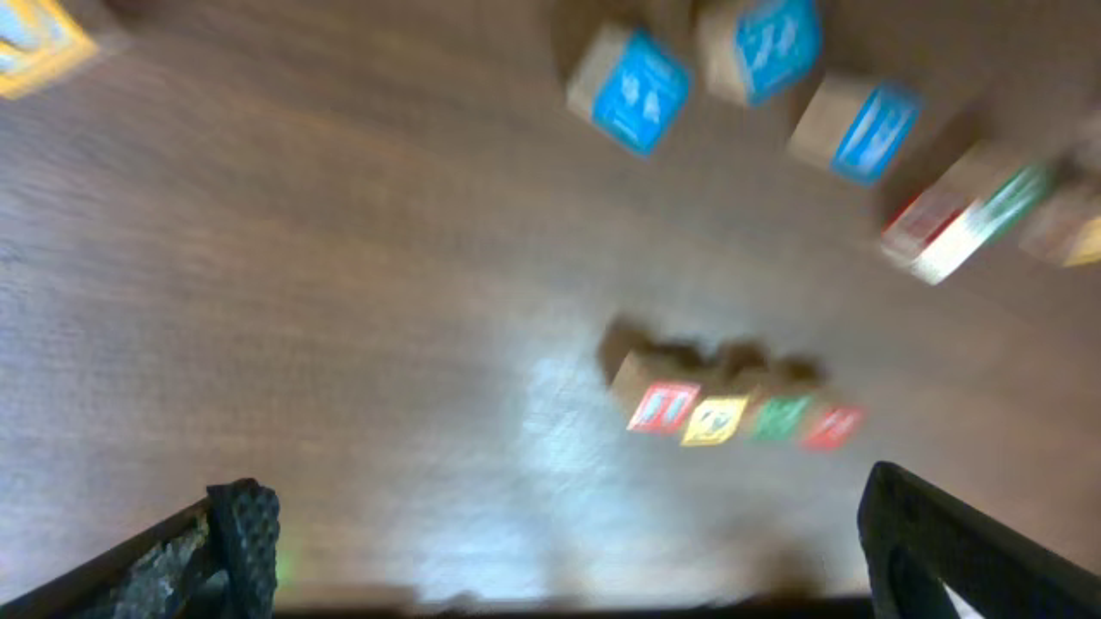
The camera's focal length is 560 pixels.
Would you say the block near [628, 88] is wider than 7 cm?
Nope.
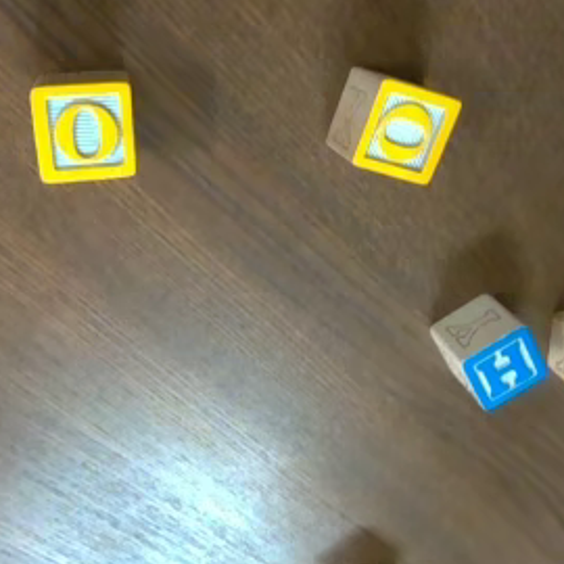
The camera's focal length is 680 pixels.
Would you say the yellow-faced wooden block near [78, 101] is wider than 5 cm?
Nope.
